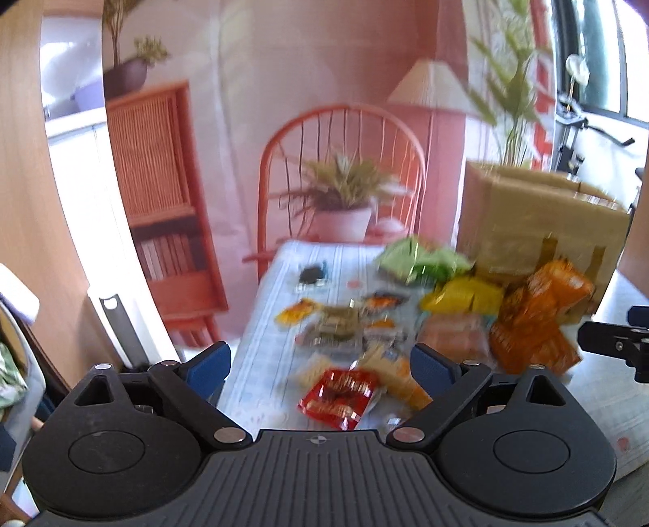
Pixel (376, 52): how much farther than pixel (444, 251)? Around 6.7 cm, I think.
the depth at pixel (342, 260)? About 61.3 cm.
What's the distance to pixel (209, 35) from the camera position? Roughly 44.0 cm from the viewpoint.
